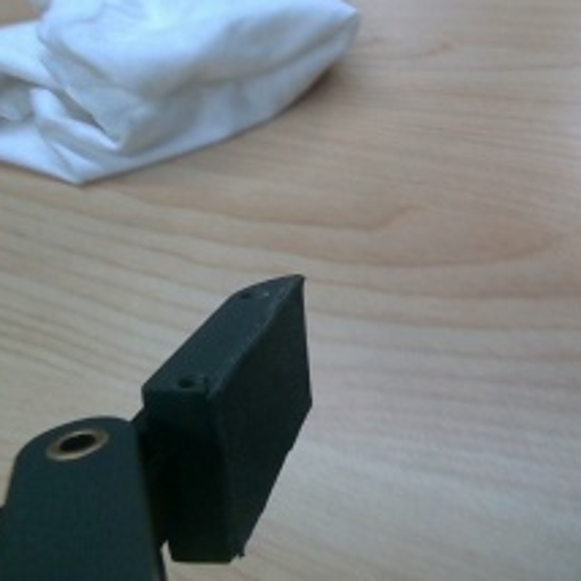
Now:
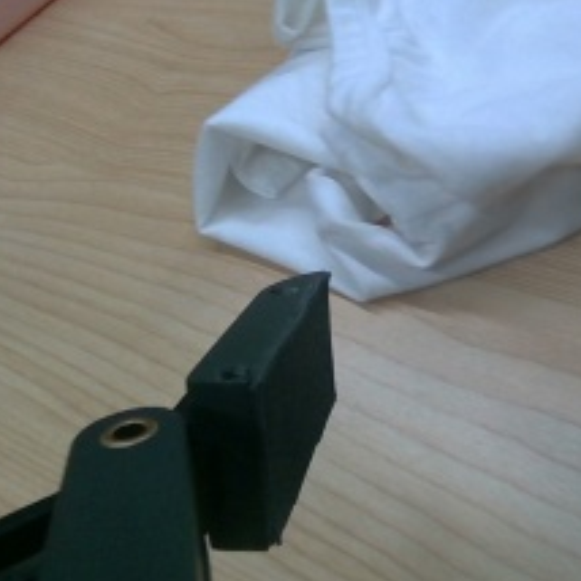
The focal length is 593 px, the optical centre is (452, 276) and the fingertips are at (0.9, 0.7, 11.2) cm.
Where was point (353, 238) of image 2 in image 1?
[65, 133]
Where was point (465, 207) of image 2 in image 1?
[145, 106]
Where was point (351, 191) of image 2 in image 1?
[65, 100]
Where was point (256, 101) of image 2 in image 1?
out of view
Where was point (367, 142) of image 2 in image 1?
[70, 61]
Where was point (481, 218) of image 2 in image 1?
[159, 114]
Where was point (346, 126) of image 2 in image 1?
[53, 50]
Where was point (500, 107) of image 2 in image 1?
[160, 32]
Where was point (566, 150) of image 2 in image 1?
[197, 57]
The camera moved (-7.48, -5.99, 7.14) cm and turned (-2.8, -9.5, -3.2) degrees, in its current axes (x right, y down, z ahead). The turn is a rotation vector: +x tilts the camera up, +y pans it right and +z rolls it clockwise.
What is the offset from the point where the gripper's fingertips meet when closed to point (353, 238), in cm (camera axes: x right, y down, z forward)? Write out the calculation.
Match in image 1: (65, 133)
Lens distortion: small
With the camera's turn undone = (65, 133) rotated by (2.8, 9.5, 3.2) degrees = (197, 98)
Parallax in x = 197 - 353 = -156 px
Pixels from centre = 197 - 452 = -255 px
Depth = (focal length * move right - pixels from centre * move ahead) / parallax = (593 * (-7.48) - (-255) * 7.14) / (-156) = (-4435.64 - (-1820.7)) / (-156) = -2614.94 / (-156) = 16.8 cm
Right of the camera = (x - centre x) * depth / focal length = (353 - 452) * 16.8 / 593 = -2.8 cm
Down from the camera = (y - centre y) * depth / focal length = (238 - 276) * 16.8 / 593 = -1.1 cm
Offset = (right, down, depth) - fingertips = (-2.8, -1.1, 16.8) - (0.9, 0.7, 11.2) = (-3.7, -1.8, 5.6) cm
Is that point where the fingertips would close? no
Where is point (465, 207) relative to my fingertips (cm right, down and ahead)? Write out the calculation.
Match in image 1: (145, 106)
Lens distortion: small
With the camera's turn undone = (145, 106) rotated by (2.8, 9.5, 3.2) degrees = (267, 73)
Parallax in x = 267 - 465 = -198 px
Pixels from centre = 267 - 452 = -185 px
Depth = (focal length * move right - pixels from centre * move ahead) / parallax = (593 * (-7.48) - (-185) * 7.14) / (-198) = (-4435.64 - (-1320.9)) / (-198) = -3114.74 / (-198) = 15.7 cm
Right of the camera = (x - centre x) * depth / focal length = (465 - 452) * 15.7 / 593 = 0.3 cm
Down from the camera = (y - centre y) * depth / focal length = (207 - 276) * 15.7 / 593 = -1.8 cm
Offset = (right, down, depth) - fingertips = (0.3, -1.8, 15.7) - (0.9, 0.7, 11.2) = (-0.6, -2.5, 4.5) cm
Is that point where the fingertips would close? no
